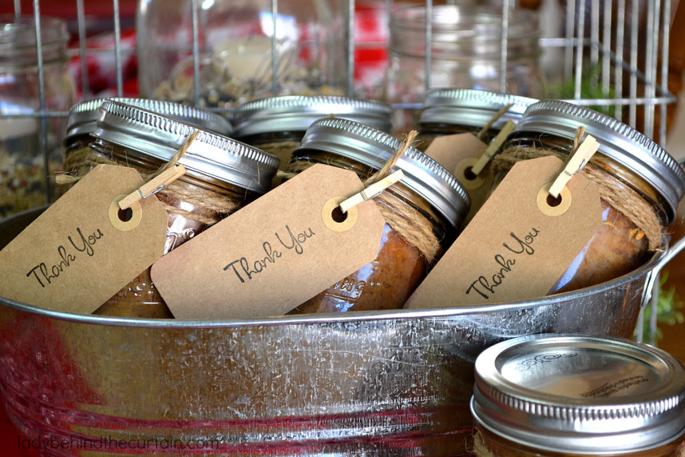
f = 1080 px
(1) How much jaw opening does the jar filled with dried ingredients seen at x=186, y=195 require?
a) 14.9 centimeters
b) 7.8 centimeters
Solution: b
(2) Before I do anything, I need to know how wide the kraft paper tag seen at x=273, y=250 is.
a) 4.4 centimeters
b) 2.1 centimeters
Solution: a
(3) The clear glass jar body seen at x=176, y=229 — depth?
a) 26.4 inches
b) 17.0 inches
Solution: b
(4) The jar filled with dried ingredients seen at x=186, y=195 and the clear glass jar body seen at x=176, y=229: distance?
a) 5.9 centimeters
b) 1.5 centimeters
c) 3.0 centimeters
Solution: b
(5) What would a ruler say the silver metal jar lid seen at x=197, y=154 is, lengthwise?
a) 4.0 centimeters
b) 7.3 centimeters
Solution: b
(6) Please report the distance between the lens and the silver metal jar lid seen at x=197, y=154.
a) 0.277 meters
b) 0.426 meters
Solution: b
